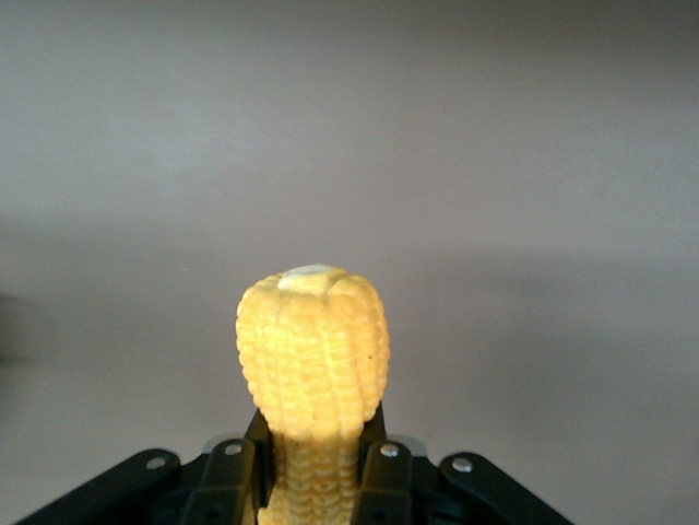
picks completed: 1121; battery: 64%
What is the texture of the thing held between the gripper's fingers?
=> Bumpy rows of kernels
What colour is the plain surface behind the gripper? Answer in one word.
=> Grey
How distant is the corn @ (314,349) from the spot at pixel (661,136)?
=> 37.2 cm
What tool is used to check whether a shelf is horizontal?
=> A spirit level
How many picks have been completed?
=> 1121 picks
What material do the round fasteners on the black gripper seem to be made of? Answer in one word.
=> Metal
